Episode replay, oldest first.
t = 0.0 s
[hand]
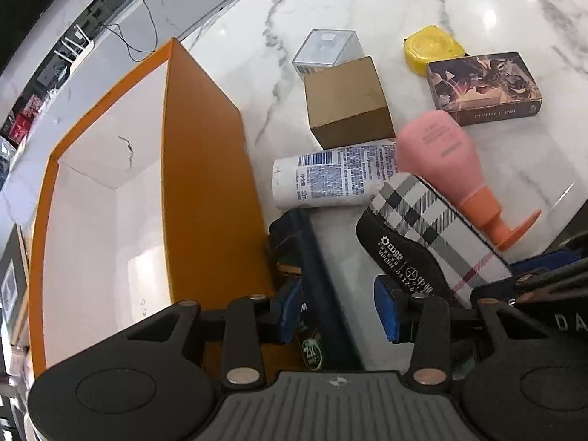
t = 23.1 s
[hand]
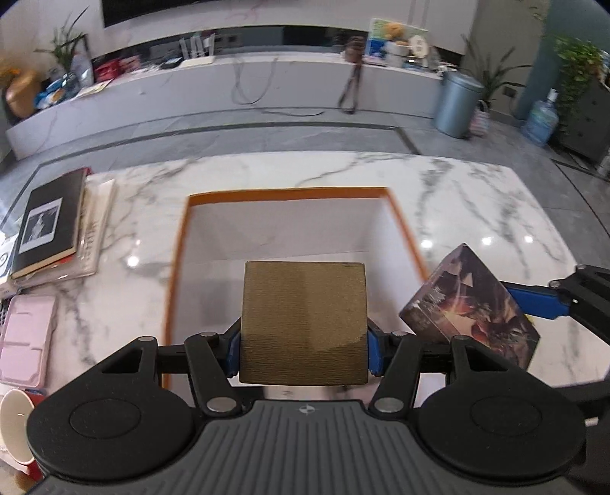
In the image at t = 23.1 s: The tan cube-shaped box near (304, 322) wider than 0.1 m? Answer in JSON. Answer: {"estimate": false}
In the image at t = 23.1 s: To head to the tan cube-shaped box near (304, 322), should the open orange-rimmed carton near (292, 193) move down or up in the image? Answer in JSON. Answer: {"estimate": "down"}
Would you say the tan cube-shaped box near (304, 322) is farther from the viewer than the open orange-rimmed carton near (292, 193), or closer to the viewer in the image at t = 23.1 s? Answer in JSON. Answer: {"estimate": "closer"}
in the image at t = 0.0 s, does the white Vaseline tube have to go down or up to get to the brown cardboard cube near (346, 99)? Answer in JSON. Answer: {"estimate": "up"}
